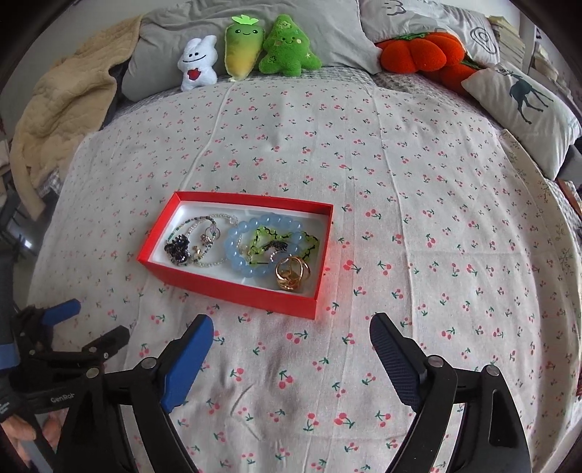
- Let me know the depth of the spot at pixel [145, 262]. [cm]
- 18.1 cm
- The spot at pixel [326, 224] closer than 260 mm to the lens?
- yes
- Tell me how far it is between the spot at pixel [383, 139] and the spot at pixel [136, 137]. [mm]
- 502 mm
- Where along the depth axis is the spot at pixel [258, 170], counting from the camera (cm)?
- 27.9 cm
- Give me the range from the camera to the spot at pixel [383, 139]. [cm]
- 31.2 cm
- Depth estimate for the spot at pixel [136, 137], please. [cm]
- 35.8 cm
